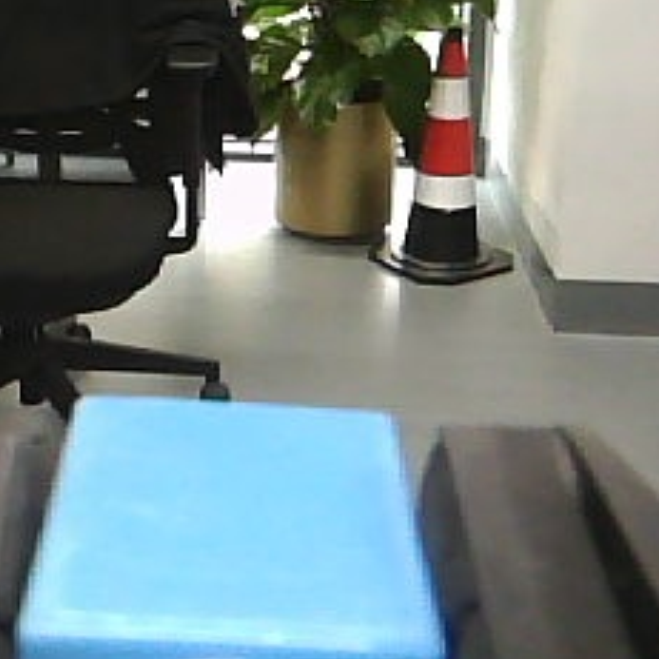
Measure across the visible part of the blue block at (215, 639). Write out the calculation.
True size ≈ 2.5 cm
Edges: (18, 639), (443, 639)
Size in pixels = 443 - 18 = 425 px
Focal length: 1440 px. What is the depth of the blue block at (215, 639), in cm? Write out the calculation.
Depth = focal length × true size / size in pixels = 1440 × 2.5 / 425 = 8.5 cm
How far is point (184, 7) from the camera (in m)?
2.35
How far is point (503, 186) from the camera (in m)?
3.32
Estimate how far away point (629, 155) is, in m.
2.68
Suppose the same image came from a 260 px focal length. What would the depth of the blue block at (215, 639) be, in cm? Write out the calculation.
Depth = focal length × true size / size in pixels = 260 × 2.5 / 425 = 1.5 cm
